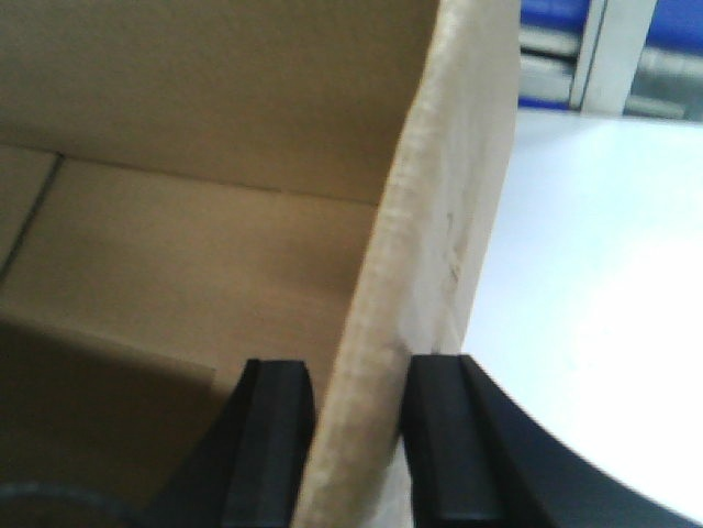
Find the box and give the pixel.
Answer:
(199, 253)

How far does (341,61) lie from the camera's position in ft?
0.61

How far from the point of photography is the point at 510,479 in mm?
71

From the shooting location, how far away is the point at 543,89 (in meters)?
0.68

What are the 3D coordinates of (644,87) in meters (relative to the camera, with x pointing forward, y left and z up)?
(0.669, -0.359, 0.194)

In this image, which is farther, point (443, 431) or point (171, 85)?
point (171, 85)

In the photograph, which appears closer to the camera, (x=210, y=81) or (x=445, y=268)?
(x=445, y=268)

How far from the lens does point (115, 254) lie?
1.294ft

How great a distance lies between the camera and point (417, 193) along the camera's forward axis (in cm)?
9.4

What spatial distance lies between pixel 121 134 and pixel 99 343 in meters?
0.14

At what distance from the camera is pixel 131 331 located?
14.61 inches

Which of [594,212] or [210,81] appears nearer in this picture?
[210,81]

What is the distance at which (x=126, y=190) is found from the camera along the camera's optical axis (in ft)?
1.35

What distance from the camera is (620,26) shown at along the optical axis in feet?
1.92

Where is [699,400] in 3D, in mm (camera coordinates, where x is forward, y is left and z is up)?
(450, -287, -128)

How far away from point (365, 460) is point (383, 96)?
0.507ft

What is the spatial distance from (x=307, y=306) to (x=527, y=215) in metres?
0.34

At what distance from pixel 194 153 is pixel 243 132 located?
5.9 centimetres
